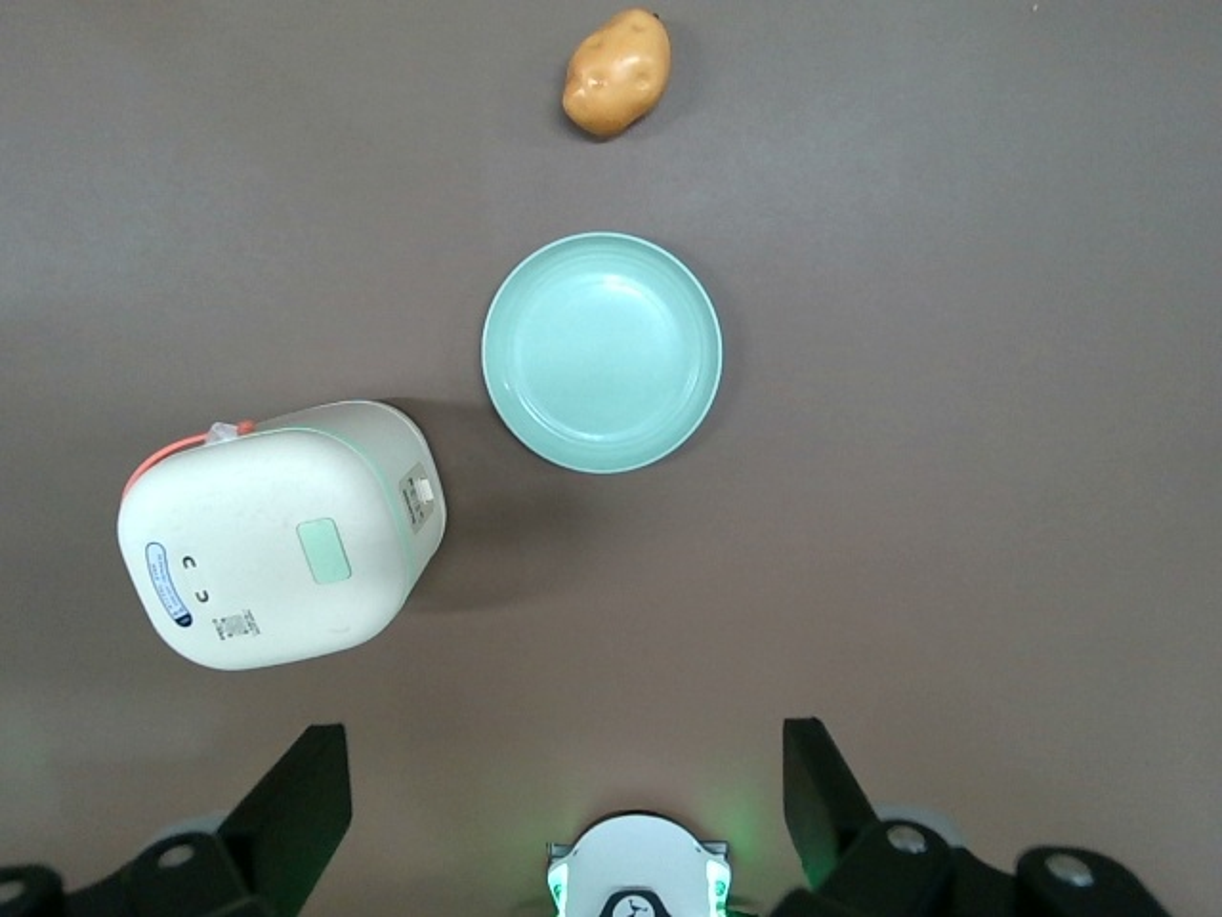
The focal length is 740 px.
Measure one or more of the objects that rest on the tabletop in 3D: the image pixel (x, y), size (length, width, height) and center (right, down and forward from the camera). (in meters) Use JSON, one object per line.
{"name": "white rice cooker", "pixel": [298, 535], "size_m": [0.179, 0.163, 0.183], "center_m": [-0.233, 0.040, 0.580]}
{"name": "turquoise plate", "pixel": [602, 352], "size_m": [0.193, 0.192, 0.019], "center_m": [-0.008, -0.086, 0.621]}

